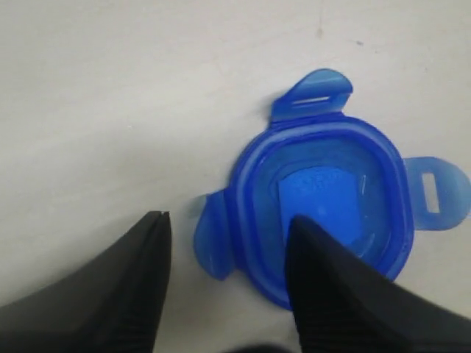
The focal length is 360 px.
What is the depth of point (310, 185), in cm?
15.9
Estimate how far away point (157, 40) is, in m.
0.152
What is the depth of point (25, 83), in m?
0.142
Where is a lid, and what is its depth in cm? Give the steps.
Pixel: (321, 165)
Endpoints: (245, 149), (398, 273)
Size in the image = √((398 - 245)² + (273 - 149)²) = 197 px
Physical size ≈ 8.6 cm
Distance from the camera = focal length × physical size / size in the image = 360 × 8.6 / 197 = 15.7 cm
